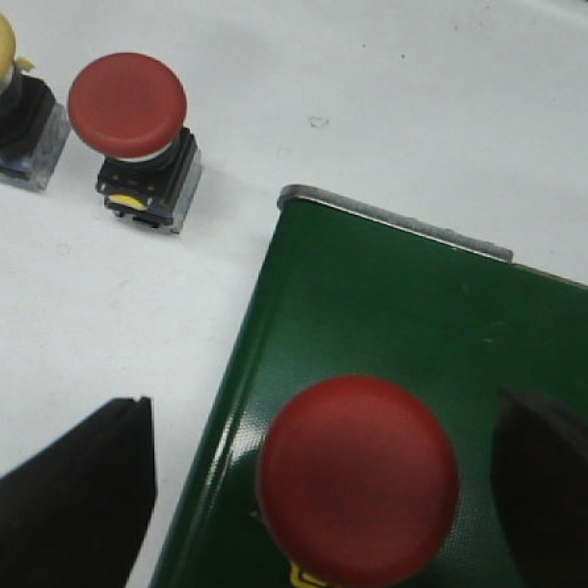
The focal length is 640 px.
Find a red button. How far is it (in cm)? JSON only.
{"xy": [356, 460], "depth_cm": 11.1}
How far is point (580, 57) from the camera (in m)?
0.327
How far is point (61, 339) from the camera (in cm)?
26.4
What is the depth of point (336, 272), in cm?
21.0
